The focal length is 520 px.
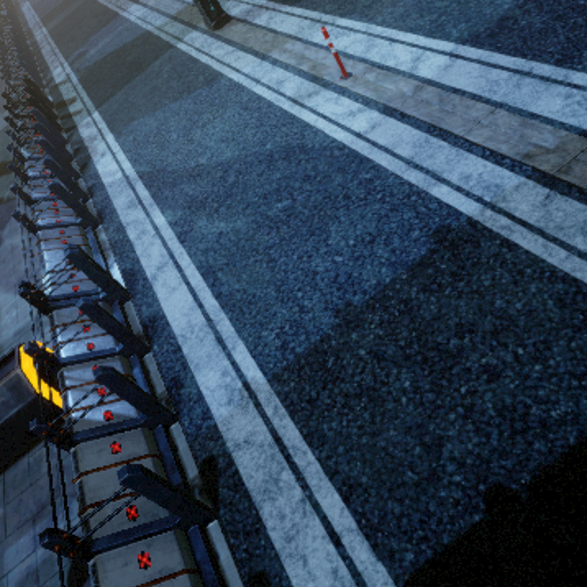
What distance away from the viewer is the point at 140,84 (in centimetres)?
1284

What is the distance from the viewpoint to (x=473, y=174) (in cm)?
626

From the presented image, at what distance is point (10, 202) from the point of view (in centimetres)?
1224

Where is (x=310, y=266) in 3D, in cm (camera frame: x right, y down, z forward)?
(18, -35, 655)

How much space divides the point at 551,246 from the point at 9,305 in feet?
28.5

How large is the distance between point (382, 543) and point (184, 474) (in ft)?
6.78

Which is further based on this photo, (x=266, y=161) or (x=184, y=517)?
(x=266, y=161)

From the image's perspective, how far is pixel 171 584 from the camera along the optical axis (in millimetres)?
4638

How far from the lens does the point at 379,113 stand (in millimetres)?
7689

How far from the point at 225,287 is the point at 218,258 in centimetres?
60

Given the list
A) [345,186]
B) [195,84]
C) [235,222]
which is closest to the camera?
[345,186]

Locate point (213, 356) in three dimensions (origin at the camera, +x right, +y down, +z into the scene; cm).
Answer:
(-98, 74, 640)

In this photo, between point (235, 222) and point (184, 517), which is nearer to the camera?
point (184, 517)

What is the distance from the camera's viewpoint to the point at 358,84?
27.1 feet

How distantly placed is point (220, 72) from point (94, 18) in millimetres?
13169

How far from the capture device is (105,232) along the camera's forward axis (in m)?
9.24

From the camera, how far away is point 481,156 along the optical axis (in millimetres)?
6405

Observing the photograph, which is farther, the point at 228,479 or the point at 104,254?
the point at 104,254

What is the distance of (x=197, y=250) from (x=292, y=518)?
4.02m

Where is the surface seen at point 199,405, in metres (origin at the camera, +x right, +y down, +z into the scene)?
(-1.10, 1.25, 6.09)

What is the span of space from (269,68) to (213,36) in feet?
11.3

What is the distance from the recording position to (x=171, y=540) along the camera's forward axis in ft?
16.2

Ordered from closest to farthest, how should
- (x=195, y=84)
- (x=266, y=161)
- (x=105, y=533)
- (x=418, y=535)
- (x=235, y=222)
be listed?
(x=418, y=535), (x=105, y=533), (x=235, y=222), (x=266, y=161), (x=195, y=84)
